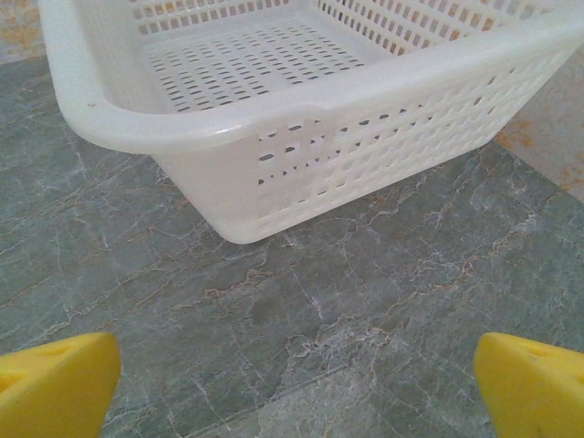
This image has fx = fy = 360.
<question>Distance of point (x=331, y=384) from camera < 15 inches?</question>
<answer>Yes.</answer>
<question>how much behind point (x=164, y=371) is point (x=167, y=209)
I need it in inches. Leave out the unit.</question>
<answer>2.5</answer>
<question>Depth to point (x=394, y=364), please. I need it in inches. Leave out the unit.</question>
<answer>6.0</answer>
